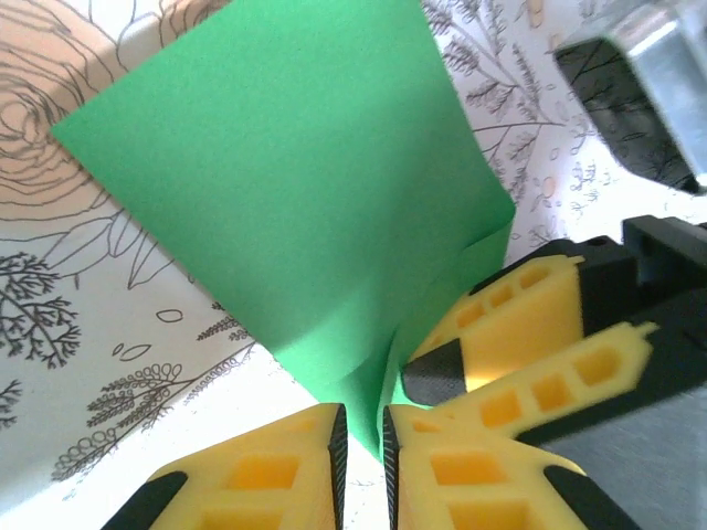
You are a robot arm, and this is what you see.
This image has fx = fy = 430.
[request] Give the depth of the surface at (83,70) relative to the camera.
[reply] 7.9 cm.
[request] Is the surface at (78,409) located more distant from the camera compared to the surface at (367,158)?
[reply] No.
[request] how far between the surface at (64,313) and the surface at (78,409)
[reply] 2.1 cm.
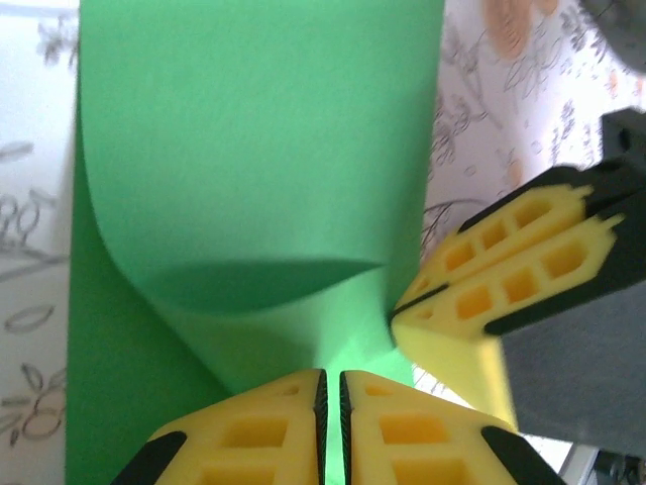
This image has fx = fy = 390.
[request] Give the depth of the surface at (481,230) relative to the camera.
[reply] 12.2 cm.
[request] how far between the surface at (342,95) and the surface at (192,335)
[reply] 7.1 cm.
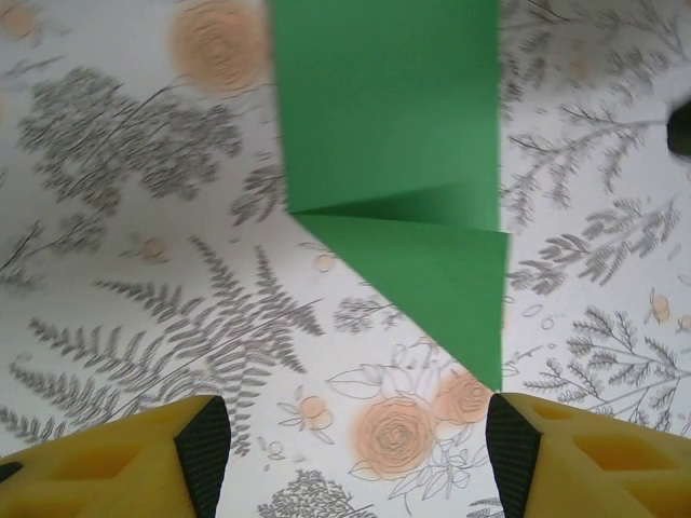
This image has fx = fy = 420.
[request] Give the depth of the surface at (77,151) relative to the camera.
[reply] 17.2 cm.
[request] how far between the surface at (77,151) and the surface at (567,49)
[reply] 23.5 cm.
